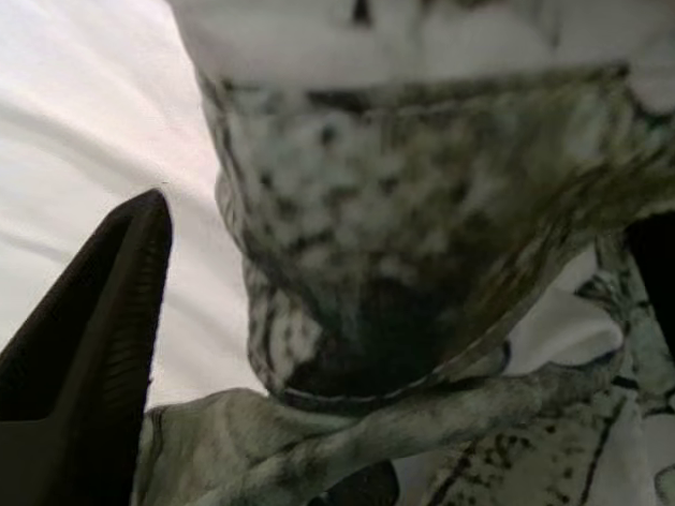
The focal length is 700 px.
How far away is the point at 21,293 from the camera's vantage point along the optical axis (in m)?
0.397

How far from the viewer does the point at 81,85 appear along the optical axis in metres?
0.474

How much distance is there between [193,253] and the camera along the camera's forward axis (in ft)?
1.430

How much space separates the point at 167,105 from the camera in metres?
0.493

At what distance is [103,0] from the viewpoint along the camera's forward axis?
1.709 feet

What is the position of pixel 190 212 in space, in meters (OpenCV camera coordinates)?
(-0.096, -0.027, 0.451)

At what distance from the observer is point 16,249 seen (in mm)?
407

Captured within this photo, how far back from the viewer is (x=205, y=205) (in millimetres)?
456

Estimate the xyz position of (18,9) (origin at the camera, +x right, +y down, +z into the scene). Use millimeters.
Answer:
(-230, -176, 489)

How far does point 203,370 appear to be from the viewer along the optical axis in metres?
0.389

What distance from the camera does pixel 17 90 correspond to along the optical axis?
45.4 centimetres
